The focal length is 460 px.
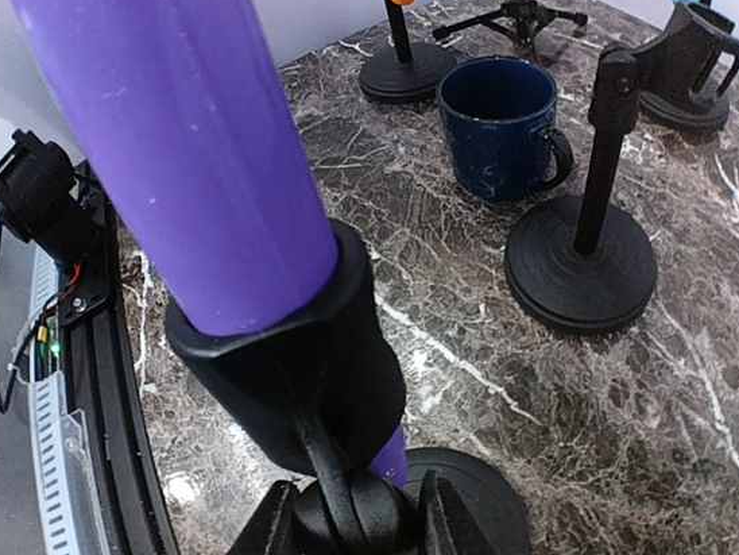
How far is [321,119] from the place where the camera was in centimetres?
47.5

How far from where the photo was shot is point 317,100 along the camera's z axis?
0.498 m

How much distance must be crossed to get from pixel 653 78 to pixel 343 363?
0.197 meters

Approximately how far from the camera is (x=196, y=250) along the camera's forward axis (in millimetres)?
68

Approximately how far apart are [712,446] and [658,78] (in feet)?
0.695

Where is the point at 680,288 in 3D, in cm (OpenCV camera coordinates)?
(22.0, 0.9, 27.7)

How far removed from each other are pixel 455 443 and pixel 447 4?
59.0 centimetres

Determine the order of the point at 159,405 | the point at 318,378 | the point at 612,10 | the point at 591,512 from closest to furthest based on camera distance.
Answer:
the point at 318,378, the point at 591,512, the point at 159,405, the point at 612,10

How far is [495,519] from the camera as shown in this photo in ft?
0.703

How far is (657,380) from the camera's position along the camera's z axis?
0.248 m

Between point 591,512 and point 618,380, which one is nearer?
point 591,512

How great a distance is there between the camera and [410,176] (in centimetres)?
39.4

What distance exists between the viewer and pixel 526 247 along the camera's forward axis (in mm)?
305

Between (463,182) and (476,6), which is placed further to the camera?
(476,6)

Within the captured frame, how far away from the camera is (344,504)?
0.256 feet

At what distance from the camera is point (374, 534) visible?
0.077m

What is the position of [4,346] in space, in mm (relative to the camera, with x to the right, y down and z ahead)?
(-400, 79, 394)

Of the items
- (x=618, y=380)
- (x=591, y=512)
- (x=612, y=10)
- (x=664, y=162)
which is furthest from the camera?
(x=612, y=10)

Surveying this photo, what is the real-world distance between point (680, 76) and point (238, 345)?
0.210 m

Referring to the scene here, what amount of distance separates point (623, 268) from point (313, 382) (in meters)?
0.267

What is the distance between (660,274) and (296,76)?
1.547ft

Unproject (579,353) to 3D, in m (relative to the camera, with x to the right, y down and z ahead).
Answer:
(0.134, 0.049, 0.273)

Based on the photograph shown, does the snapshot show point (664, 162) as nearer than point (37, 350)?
Yes
